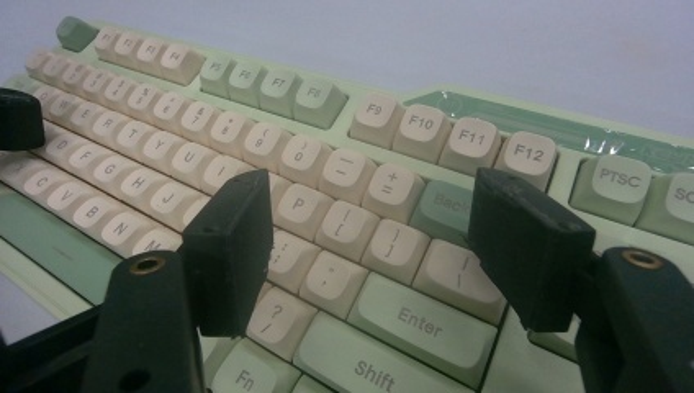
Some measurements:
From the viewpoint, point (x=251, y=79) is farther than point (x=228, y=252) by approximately 3.6 inches.
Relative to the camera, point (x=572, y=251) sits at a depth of 2.7 inches.
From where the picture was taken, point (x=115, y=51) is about 7.6 inches away.
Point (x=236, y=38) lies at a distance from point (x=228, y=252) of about 8.8 inches.
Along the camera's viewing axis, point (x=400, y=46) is 8.4 inches out.
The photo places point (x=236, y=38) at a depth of 9.7 inches.
